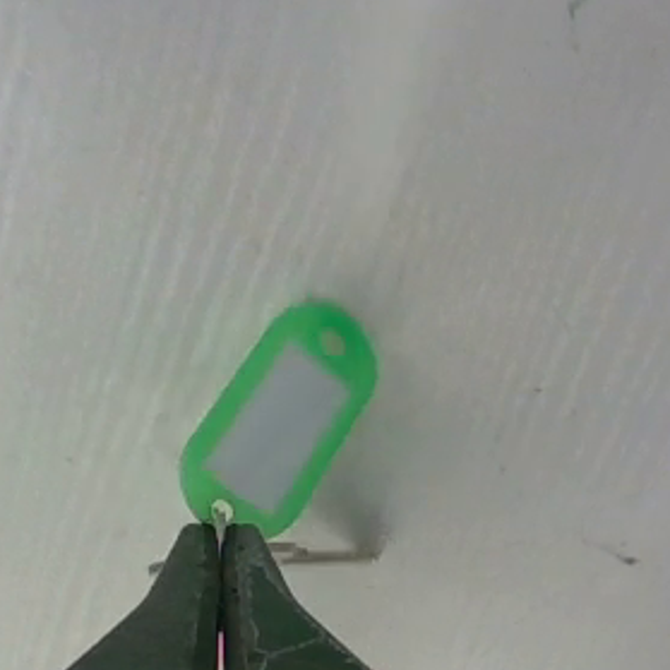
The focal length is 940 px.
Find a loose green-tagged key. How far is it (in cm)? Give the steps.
Position in the image: (284, 409)
Endpoints: (229, 503), (347, 314)
Span in the image = sqrt((347 - 229)^2 + (503 - 314)^2) = 223 px
Physical span ≈ 4.1 cm
Distance = focal length * physical span / span in the image = 940 * 4.1 / 223 = 17.3 cm
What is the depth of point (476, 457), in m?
0.184
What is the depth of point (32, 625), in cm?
20.0
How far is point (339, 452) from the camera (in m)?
0.184
